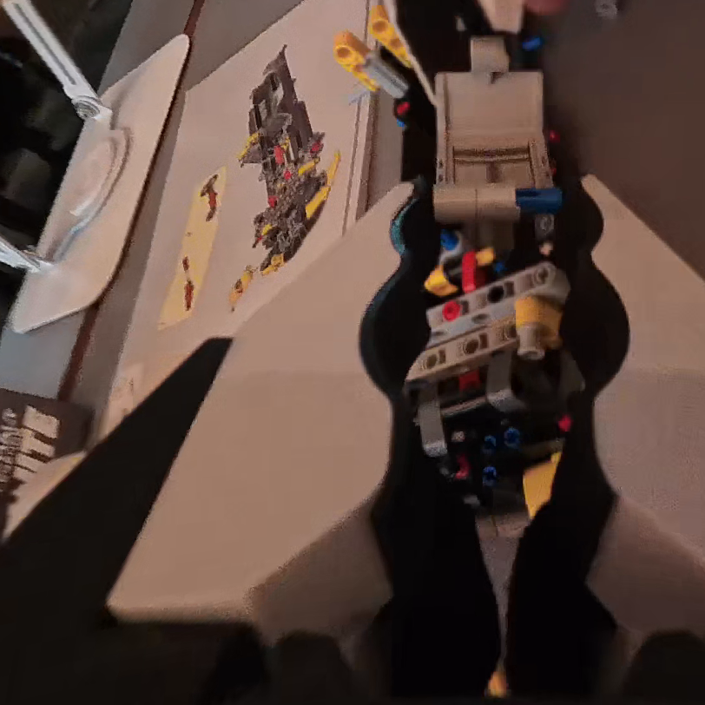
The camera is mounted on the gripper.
<question>Which of these is closer to the viewer: the spot at pixel <605, 589> or the spot at pixel <410, 385>?</question>
<answer>spot at pixel <605, 589></answer>
<question>Can you estimate how far the spot at pixel <137, 98> is from the spot at pixel <419, 681>? Use cm. Round it. Just the number.</question>
<answer>52</answer>
<question>Is the spot at pixel <619, 145> at less than 30cm from the camera? Reply YES or NO.</question>
<answer>YES</answer>
<question>In three-dimensional space, how far apart are the spot at pixel <605, 589> and the spot at pixel <199, 607>? Use cm. Round it. Just the number.</question>
<answer>4</answer>
